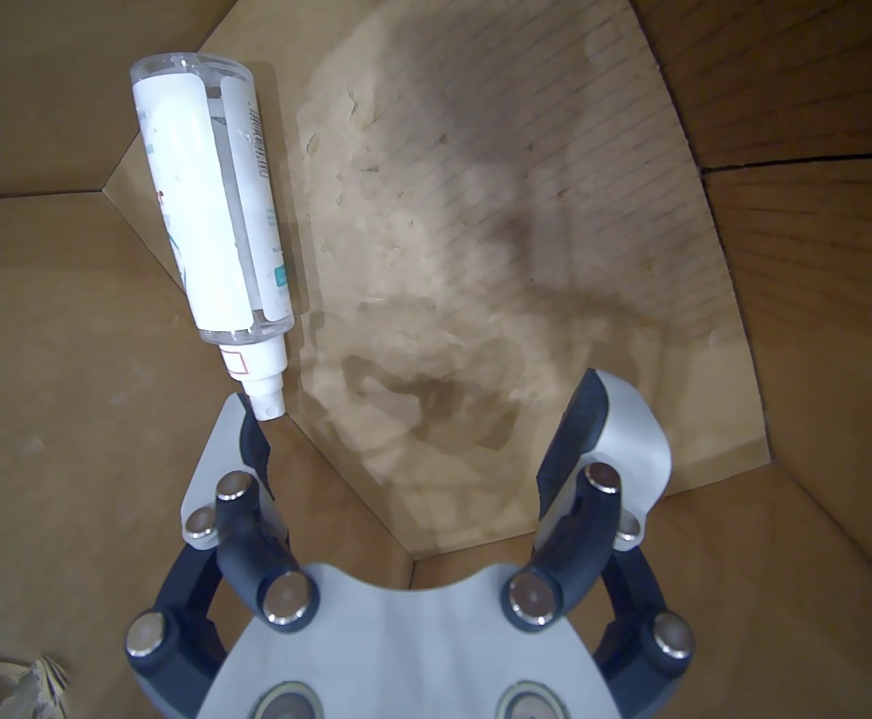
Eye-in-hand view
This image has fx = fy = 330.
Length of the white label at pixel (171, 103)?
8.8 cm
